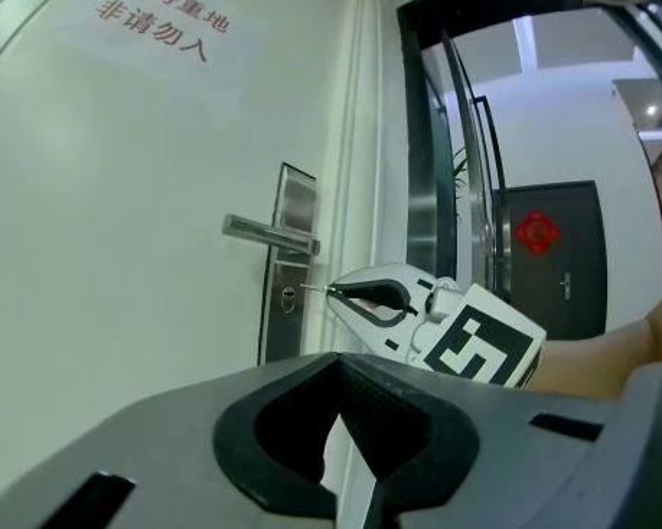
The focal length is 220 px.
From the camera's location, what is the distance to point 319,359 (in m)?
0.101

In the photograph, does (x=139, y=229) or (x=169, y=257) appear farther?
(x=169, y=257)

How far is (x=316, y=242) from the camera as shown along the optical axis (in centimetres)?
29.1

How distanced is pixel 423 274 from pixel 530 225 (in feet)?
13.038

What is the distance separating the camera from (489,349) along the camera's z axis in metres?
0.116

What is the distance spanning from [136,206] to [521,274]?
400.2cm

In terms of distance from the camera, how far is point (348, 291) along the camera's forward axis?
24.4cm

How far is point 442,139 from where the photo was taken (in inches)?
27.34

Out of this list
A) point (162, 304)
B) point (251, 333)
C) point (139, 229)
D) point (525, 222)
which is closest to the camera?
point (139, 229)

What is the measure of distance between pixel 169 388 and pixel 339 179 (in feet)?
1.341

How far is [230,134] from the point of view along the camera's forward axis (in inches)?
10.02

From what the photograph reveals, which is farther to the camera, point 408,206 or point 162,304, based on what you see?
point 408,206

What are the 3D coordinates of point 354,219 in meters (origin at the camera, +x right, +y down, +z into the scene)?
(0.042, -0.081, 0.388)

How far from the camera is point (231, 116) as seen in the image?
0.252 meters

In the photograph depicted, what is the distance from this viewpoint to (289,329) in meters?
0.326

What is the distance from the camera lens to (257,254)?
0.297 m

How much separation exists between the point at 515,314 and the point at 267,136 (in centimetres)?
36.8

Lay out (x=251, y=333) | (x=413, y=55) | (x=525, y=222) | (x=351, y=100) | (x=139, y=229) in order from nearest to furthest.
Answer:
1. (x=139, y=229)
2. (x=251, y=333)
3. (x=351, y=100)
4. (x=413, y=55)
5. (x=525, y=222)

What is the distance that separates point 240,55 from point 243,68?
1.05 inches

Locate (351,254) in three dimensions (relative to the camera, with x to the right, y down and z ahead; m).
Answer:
(0.036, -0.018, 0.384)

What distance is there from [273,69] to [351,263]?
0.375m

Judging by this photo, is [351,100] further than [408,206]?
No

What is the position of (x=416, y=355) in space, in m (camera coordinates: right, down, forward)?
(0.071, 0.077, 0.171)
